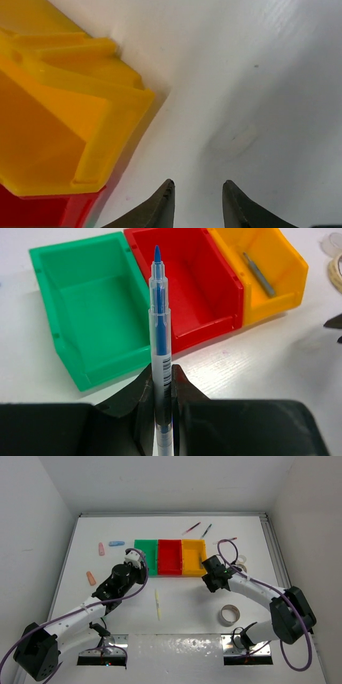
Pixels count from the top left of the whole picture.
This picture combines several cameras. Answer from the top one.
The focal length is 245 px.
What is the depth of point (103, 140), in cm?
18.3
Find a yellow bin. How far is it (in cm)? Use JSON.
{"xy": [56, 120], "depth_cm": 24.3}
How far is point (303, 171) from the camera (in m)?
0.180
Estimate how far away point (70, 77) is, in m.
0.134
